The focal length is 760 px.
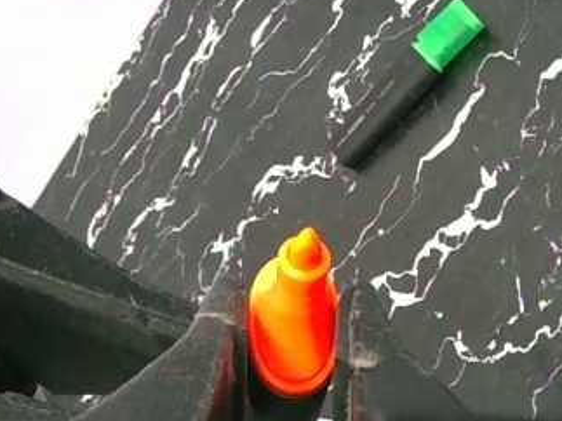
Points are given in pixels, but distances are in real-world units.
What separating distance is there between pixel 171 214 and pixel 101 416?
1.472ft

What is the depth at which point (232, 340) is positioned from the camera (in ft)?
0.358

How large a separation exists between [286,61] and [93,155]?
209 millimetres

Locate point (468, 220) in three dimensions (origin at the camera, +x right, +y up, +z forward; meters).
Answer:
(0.091, -0.005, 0.359)

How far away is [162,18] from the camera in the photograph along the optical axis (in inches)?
24.95

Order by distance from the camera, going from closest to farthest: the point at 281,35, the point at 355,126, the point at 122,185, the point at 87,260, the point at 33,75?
the point at 87,260 → the point at 355,126 → the point at 281,35 → the point at 122,185 → the point at 33,75

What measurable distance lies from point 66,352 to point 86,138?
482mm

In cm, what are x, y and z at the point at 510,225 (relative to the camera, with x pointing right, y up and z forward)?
(10.7, -0.7, 34.3)

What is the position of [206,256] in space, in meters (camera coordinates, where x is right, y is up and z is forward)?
(-0.046, -0.029, 0.484)

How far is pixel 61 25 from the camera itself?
2.118ft

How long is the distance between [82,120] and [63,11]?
0.092 meters

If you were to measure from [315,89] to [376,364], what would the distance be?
38.6cm

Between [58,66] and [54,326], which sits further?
[58,66]

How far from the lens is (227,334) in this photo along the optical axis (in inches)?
4.34

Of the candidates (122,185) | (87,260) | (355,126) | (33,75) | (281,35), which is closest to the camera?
(87,260)

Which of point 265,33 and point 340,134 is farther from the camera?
point 265,33

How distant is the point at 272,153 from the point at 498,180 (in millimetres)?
165

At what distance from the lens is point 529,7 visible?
14.92 inches

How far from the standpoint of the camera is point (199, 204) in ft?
1.668

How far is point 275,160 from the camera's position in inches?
18.58

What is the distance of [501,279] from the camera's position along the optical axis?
336mm

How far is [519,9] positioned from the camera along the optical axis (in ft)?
1.256

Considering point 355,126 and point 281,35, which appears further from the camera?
point 281,35
